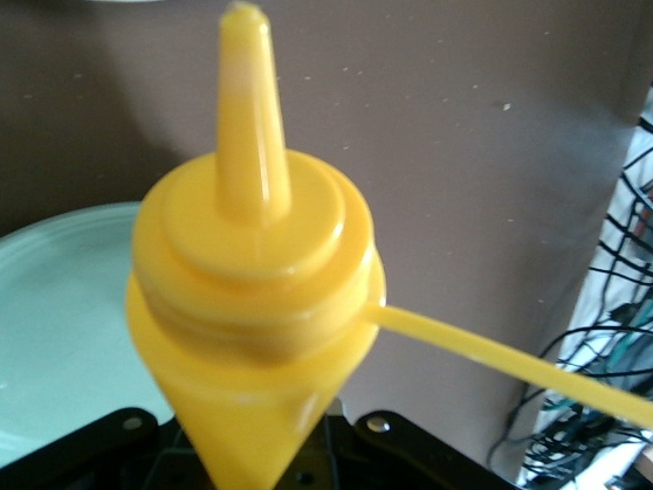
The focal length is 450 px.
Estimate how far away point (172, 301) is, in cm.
12.9
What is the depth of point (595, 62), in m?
0.313
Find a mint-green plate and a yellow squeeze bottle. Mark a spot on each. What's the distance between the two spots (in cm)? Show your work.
Mint-green plate: at (32, 358), depth ≈ 21.6 cm
Yellow squeeze bottle: at (255, 290), depth ≈ 13.0 cm
Gap across the image ≈ 12.6 cm
Depth gap = 21.6 - 13.0 = 8.6 cm
Total distance = √(gap across the image² + depth gap²) = √(12.6² + 8.6²) = 15.3 cm
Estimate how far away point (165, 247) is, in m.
0.136
